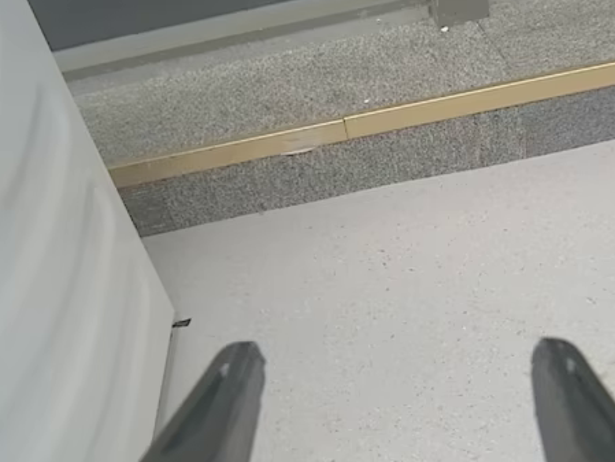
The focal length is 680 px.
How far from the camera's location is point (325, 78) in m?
0.980

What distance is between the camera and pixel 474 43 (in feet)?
3.174

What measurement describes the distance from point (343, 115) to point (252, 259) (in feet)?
0.737

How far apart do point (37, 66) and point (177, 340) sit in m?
0.336

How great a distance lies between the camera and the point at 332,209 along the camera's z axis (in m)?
0.928

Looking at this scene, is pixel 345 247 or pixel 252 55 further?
pixel 252 55

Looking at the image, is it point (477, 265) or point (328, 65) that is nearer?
point (477, 265)

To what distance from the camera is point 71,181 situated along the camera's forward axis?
1.989ft

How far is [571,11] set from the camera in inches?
39.07

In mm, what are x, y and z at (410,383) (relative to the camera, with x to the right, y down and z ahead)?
(101, 152, 656)

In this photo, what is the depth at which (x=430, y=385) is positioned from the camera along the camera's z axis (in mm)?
650

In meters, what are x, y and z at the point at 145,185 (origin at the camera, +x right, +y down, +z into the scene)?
(-0.213, -0.058, 0.933)

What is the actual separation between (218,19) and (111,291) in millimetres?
578

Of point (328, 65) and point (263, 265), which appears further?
point (328, 65)

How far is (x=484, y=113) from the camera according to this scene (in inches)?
35.02

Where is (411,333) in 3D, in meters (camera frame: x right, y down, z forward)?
(0.111, 0.111, 0.711)

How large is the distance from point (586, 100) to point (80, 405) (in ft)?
2.373

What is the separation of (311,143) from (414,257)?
0.217m

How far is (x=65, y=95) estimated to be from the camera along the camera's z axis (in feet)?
2.063

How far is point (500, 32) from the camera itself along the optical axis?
0.984 meters

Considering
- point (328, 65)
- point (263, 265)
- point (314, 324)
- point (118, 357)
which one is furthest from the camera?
point (328, 65)

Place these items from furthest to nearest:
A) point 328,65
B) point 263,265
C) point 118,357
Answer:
point 328,65 → point 263,265 → point 118,357

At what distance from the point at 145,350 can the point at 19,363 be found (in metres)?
0.229
